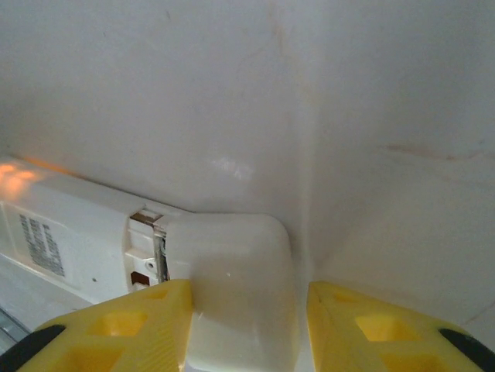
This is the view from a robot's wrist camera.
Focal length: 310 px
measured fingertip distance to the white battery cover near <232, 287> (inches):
0.4
